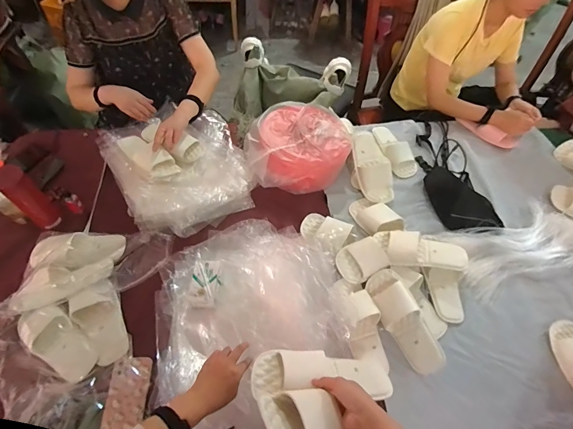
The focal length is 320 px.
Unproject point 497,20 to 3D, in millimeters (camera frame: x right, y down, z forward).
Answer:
(714, -659, 1137)

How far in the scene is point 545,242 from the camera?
2.980ft

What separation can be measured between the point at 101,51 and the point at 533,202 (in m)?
1.390

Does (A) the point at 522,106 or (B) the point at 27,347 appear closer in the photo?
(B) the point at 27,347

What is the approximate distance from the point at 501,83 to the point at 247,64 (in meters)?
1.006

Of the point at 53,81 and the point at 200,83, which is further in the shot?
the point at 53,81

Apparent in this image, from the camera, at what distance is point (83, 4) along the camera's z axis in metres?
0.954

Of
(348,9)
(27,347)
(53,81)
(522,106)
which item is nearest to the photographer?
(27,347)

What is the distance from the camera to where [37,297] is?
0.685 meters

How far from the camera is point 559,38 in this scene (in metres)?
1.398

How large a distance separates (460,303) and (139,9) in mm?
1254

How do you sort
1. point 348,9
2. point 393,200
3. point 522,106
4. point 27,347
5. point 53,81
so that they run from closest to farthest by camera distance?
point 27,347
point 393,200
point 522,106
point 53,81
point 348,9

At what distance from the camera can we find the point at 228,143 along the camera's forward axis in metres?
1.009

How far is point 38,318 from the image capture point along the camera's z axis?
678 millimetres

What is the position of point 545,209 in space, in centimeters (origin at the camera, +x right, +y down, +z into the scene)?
(74.6, -1.6, 97.7)

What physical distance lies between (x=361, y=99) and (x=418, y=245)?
3.072 ft

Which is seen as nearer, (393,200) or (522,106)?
(393,200)

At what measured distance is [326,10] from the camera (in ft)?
7.378

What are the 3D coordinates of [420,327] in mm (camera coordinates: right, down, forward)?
(299, 255, 746)

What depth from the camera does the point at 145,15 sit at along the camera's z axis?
3.309 ft

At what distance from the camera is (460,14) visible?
109.2 cm

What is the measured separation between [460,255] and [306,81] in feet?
2.904

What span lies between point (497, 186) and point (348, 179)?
45.1cm
